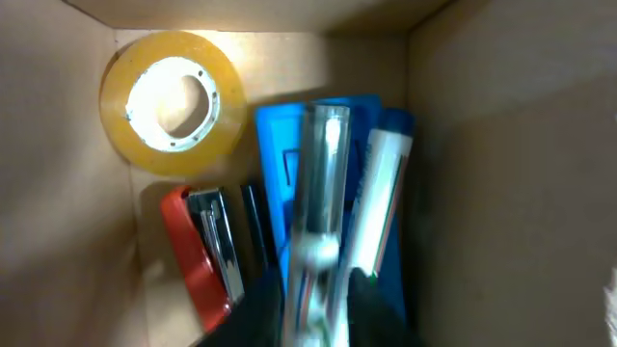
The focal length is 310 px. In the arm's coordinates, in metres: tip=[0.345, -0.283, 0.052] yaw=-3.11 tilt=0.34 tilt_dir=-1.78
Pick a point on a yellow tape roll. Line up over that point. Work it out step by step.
Yellow tape roll: pixel (172, 54)
Going straight down, the gripper lands at: (307, 284)
Gap right in the image: about -0.050 m
Gap up in the image: about 0.076 m
Image right, in the arm's axes = (cos(yaw), sin(yaw)) = (cos(-3.11), sin(-3.11)) = (-1.000, -0.032)
Image up, in the arm's axes = (-sin(yaw), cos(yaw)) = (0.032, -1.000)
Move = gap right * image right + gap up * image up = -0.050 * (-1.000, -0.032) + 0.076 * (0.032, -1.000) = (0.052, -0.074) m
Target = tip + move = (0.345, -0.283) + (0.052, -0.074) = (0.397, -0.357) m
Length of the move = sqrt(0.052^2 + (-0.074)^2) = 0.090 m
Lined up before moving (within 0.02 m)? 0.090 >= 0.02, so no
